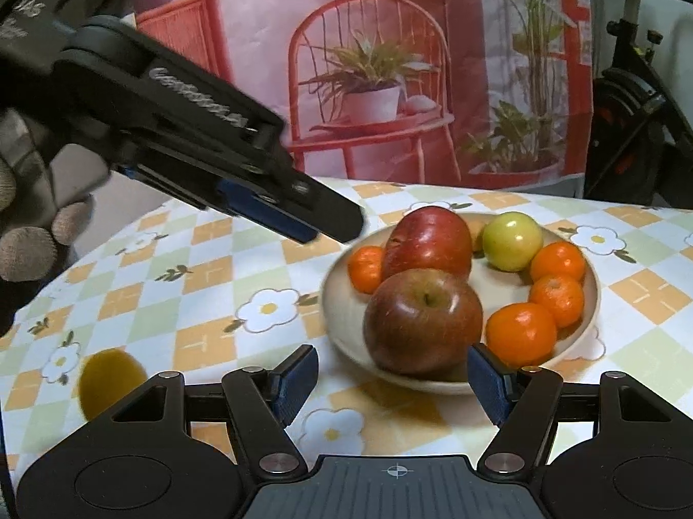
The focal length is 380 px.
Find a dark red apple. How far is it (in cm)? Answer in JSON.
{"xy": [423, 315], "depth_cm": 19.0}
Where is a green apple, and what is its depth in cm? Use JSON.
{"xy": [514, 237], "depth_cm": 27.3}
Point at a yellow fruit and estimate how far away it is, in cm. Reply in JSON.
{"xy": [112, 373], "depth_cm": 18.2}
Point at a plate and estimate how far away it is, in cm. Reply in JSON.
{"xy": [343, 304], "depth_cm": 27.6}
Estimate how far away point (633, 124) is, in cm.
96.8
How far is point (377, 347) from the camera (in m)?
0.198
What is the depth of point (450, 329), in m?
0.189
